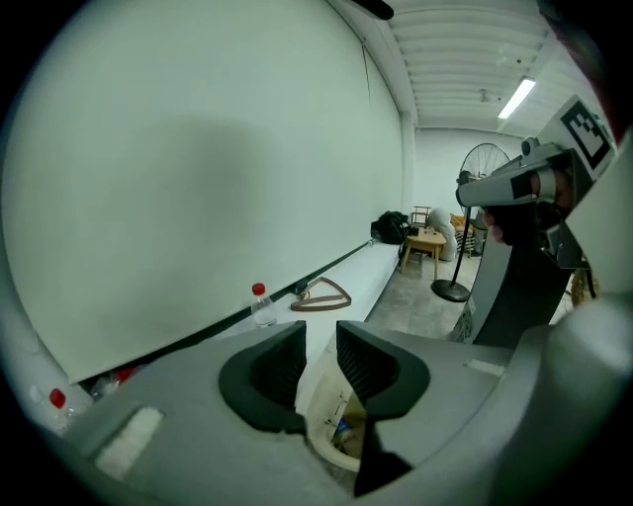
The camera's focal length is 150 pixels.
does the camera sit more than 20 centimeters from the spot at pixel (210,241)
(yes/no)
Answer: yes
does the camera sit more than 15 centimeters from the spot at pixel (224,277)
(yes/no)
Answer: yes
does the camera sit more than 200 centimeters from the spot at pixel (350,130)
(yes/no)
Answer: no
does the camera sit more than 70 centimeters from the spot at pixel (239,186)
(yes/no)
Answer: no
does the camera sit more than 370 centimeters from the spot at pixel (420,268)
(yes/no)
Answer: no
